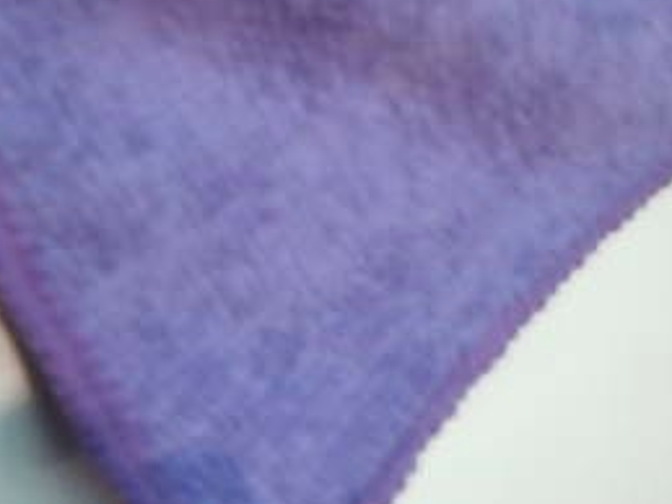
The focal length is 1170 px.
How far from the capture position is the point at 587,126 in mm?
153

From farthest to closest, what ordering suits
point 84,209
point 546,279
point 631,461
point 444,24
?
point 631,461 > point 546,279 > point 444,24 > point 84,209

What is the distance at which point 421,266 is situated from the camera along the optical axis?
14.0 cm

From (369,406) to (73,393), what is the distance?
0.128ft

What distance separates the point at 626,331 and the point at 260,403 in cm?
8.3

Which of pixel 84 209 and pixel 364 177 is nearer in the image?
pixel 84 209

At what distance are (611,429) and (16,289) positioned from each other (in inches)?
4.58

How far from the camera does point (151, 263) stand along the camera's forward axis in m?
0.113

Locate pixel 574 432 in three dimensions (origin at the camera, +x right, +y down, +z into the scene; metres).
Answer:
(0.037, 0.028, 0.184)

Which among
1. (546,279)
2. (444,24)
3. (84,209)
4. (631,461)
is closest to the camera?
(84,209)

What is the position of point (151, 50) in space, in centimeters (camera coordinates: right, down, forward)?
(-1.7, -1.8, 10.6)

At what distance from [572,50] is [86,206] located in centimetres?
6.8

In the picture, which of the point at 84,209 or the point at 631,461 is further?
the point at 631,461

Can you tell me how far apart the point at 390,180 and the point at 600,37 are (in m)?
0.036

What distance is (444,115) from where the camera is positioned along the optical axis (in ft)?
0.443

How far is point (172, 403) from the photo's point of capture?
0.116 metres

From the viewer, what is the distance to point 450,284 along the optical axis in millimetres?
145

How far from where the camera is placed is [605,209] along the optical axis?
0.537ft

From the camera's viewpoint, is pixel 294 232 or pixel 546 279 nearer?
pixel 294 232

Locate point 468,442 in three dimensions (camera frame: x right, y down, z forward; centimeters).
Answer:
(1.8, 2.6, 16.4)

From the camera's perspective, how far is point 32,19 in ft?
0.315

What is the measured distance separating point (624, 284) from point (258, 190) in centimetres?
8.3

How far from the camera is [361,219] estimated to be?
0.433ft
